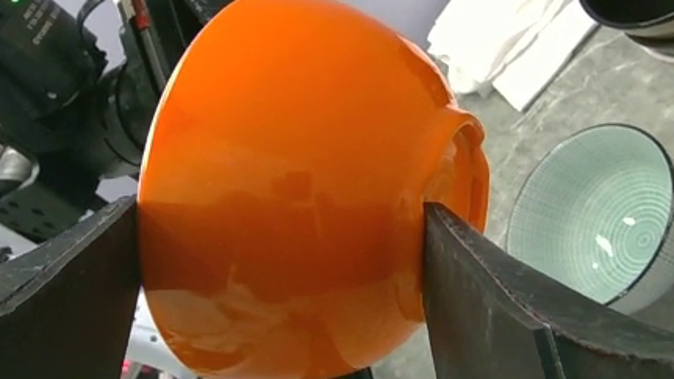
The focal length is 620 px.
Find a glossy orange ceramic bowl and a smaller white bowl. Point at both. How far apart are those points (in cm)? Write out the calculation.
Glossy orange ceramic bowl: pixel (307, 133), depth: about 13.1 cm
Smaller white bowl: pixel (605, 212), depth: about 37.3 cm
Gap in the image plane: about 18.9 cm
Depth gap = 37.3 - 13.1 = 24.2 cm
Total distance = sqrt(gap in the image plane^2 + depth gap^2) = sqrt(18.9^2 + 24.2^2) = 30.7 cm
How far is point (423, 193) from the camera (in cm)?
13.5
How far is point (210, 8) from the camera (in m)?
0.241
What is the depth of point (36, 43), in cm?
29.1
